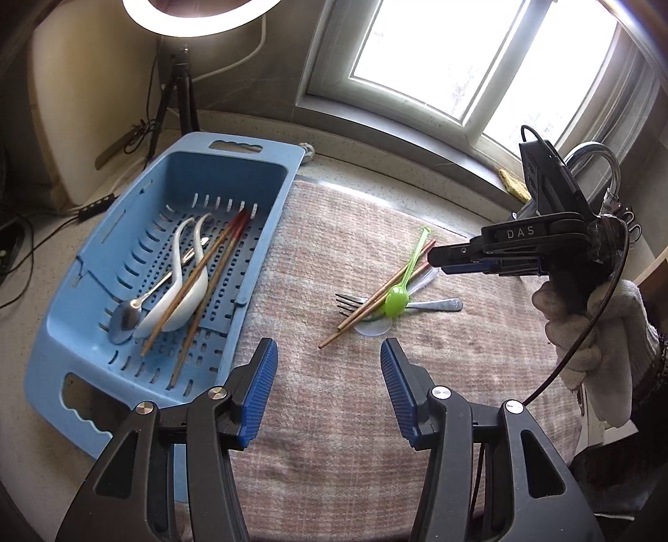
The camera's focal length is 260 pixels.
Input: What is the distance between pixel column 237, row 267 and pixel column 429, row 112, measured point to point, in inches? Round it.
Output: 21 inches
Input: How far are pixel column 146, row 96 and pixel column 120, row 232 from each other, in inches? Round it.
Output: 13 inches
Input: How much farther into the scene does pixel column 429, row 112 lie than pixel column 122, row 340, in inches? Round it.
Output: 11 inches
Input: Camera-to-pixel column 146, row 96 range, in inches? Round it.
Output: 12 inches
